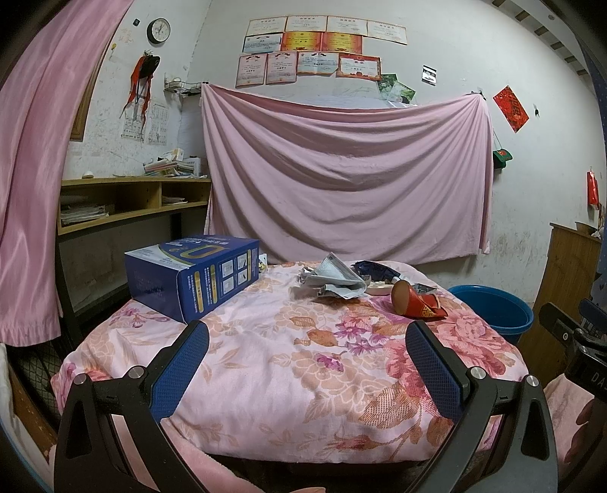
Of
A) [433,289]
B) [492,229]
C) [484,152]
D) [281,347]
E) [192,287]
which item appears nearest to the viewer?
[281,347]

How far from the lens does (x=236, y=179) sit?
124.7 cm

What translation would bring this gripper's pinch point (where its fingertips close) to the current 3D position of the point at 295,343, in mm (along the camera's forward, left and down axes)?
(107, 10, 59)

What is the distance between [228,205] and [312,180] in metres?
0.50

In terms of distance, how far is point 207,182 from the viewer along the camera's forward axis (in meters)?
1.23

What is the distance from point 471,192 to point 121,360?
1.66 metres

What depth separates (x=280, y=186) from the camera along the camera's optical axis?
50.08 inches

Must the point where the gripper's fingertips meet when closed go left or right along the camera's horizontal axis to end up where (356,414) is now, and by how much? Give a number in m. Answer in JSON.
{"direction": "right", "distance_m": 0.041}

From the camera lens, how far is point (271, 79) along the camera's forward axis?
3.835ft

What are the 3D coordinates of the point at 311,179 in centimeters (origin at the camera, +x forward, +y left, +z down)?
(126.3, -3.7, -42.8)

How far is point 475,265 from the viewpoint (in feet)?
4.35

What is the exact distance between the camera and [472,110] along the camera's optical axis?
3.342ft

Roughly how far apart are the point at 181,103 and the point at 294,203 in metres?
1.16

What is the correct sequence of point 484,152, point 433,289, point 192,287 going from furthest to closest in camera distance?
point 484,152
point 433,289
point 192,287

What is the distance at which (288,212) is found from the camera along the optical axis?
1.28 meters

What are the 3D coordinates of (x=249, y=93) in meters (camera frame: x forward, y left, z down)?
(1.145, 0.338, -0.989)

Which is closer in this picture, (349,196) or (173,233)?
(349,196)

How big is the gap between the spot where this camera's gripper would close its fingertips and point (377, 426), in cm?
11.4

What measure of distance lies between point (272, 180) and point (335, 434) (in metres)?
1.27

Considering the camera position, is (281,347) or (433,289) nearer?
(281,347)

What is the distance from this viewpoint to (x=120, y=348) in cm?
17.3

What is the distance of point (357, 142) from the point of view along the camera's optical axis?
3.869 ft

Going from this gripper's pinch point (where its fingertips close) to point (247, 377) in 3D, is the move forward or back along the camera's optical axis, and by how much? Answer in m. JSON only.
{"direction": "forward", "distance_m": 0.053}

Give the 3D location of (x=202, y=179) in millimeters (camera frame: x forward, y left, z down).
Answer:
(1152, 567, -418)

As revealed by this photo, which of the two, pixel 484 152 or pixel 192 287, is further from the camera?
pixel 484 152

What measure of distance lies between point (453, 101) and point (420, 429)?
1.72m

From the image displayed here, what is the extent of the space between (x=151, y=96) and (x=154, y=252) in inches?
53.02
